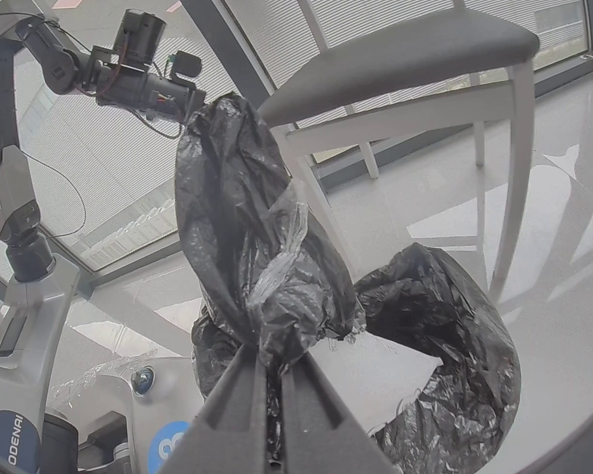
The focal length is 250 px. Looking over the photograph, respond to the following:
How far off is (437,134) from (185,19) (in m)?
0.877

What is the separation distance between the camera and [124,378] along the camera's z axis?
34.5 centimetres

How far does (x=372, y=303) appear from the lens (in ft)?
0.935

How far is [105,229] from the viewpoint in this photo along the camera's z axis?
1019 millimetres

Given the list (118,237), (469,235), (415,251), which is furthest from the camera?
(118,237)

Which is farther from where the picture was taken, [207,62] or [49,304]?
[207,62]

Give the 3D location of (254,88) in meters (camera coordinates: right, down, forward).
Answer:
(-0.096, -0.361, 0.536)

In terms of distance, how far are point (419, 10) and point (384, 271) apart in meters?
0.707

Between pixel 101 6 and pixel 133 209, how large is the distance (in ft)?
2.618

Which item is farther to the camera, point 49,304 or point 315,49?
point 315,49

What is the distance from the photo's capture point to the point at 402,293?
0.896 ft

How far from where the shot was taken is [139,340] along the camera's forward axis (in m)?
0.767

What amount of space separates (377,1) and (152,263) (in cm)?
132.2

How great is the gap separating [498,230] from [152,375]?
72.2 cm

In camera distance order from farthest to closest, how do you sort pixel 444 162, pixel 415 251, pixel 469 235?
pixel 444 162 → pixel 469 235 → pixel 415 251

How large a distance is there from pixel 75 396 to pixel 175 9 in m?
1.026

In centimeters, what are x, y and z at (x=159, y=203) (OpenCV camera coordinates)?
(-56.9, -13.0, 94.2)

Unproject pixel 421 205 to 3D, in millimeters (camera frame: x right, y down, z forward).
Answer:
(339, -78, 639)

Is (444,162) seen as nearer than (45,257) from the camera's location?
No

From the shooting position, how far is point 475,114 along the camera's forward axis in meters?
0.224

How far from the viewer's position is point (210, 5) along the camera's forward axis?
0.397 metres

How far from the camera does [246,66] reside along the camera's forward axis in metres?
0.507

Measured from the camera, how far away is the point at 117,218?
981mm
